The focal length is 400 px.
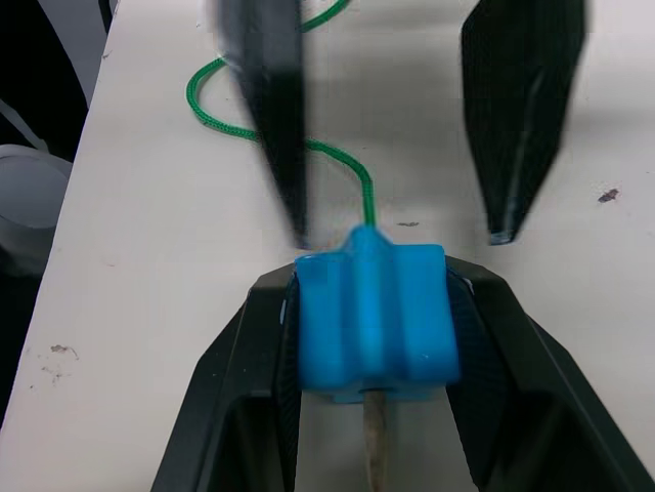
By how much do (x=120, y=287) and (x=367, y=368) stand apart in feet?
0.233

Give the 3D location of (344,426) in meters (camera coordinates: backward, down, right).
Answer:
(-0.086, 0.040, 0.004)

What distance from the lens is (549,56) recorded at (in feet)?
0.229

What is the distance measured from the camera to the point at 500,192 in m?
0.078

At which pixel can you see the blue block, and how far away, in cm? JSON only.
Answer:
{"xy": [376, 313], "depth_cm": 7.2}

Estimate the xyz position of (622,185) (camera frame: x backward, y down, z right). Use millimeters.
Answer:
(-109, -16, 81)

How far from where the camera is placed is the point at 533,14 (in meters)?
0.071

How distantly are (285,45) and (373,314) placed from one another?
4.8cm

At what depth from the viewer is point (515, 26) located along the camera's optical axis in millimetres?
76

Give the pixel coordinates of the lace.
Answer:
(369, 199)

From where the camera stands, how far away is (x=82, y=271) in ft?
0.348

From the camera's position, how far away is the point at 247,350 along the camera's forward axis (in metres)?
0.063

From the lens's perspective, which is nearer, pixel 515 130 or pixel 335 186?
pixel 515 130

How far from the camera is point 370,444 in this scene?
0.080m

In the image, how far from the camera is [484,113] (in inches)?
3.35

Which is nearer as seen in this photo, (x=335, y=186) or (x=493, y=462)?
(x=493, y=462)

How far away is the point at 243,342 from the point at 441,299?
0.038 metres

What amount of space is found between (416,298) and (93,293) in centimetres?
8.2

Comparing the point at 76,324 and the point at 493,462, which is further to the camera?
the point at 76,324
